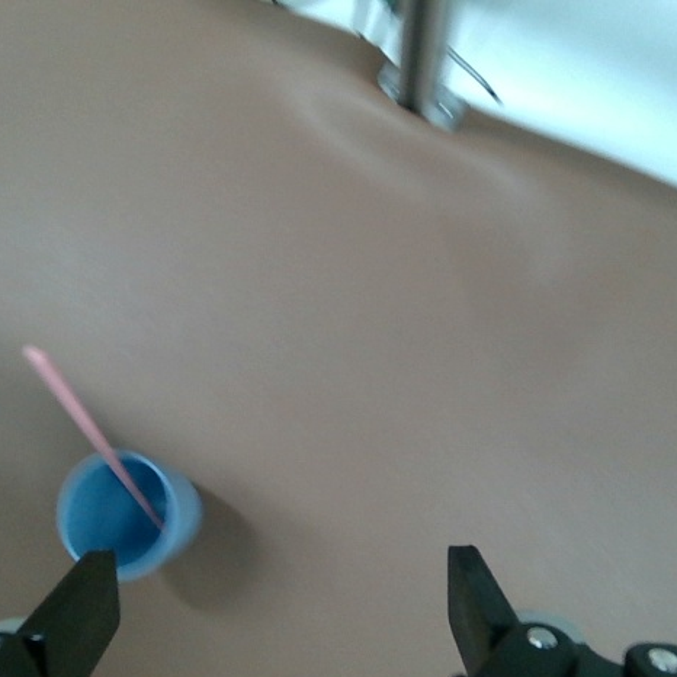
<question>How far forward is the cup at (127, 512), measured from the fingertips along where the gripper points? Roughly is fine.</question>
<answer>approx. 264 mm</answer>
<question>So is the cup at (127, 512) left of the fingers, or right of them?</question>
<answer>left</answer>
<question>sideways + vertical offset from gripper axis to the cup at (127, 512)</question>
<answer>left: 138 mm / down: 97 mm</answer>
